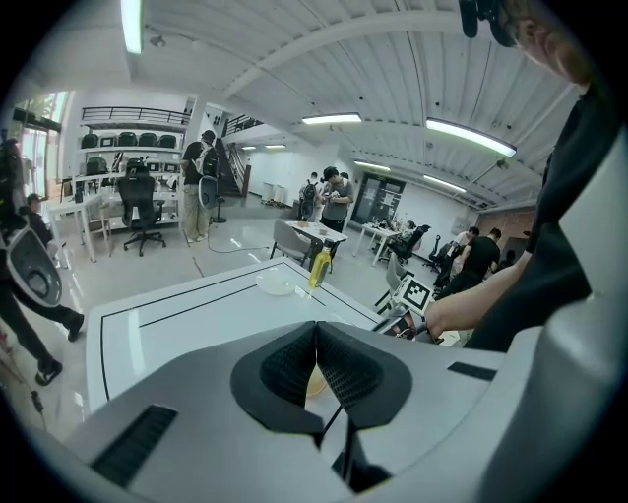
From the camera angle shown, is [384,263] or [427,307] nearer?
[427,307]

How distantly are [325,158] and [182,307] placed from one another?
5117 mm

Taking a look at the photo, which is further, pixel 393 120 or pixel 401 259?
pixel 401 259

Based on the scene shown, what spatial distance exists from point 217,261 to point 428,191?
6.51m

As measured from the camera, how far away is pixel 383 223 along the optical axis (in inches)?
155.77

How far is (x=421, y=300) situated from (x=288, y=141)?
6.07 m

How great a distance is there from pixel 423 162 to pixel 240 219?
553.8 centimetres

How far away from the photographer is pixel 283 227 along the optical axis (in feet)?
5.03

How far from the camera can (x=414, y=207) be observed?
471.7 centimetres

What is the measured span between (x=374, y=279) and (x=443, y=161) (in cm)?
359.6

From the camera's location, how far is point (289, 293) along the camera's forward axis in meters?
0.55

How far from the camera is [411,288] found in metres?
0.27

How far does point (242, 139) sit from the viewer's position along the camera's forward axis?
190.51 inches

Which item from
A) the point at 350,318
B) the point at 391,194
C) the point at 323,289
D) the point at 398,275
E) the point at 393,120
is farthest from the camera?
the point at 391,194

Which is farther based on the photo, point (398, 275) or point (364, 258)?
point (364, 258)

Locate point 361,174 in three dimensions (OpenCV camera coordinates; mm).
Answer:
(1852, -2987, 5258)

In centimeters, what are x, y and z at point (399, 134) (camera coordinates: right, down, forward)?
(179.3, -247.1, 239.4)

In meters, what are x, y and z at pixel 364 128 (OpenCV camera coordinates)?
(1.132, -2.758, 2.670)

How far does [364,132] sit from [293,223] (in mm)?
2891

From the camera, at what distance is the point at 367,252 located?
161.17 inches

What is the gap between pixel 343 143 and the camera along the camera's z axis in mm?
4034

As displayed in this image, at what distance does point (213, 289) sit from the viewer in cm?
43.8

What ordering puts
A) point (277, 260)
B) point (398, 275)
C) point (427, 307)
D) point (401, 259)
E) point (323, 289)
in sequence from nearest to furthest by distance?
point (427, 307)
point (323, 289)
point (277, 260)
point (398, 275)
point (401, 259)
